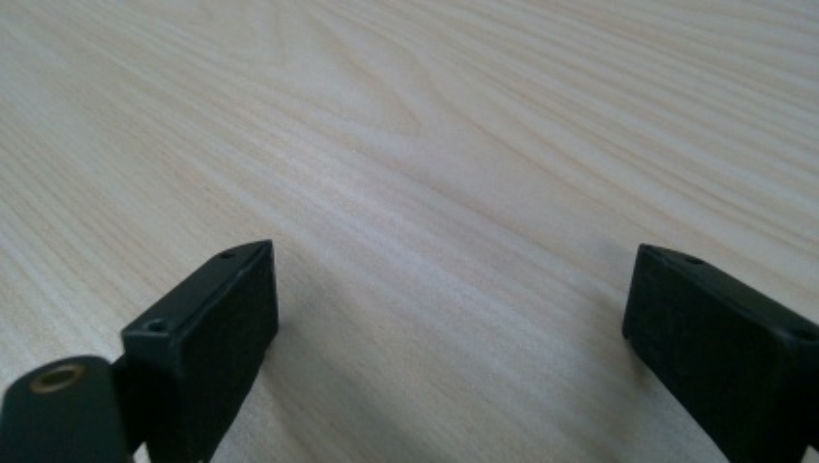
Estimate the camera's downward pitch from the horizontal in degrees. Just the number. 62
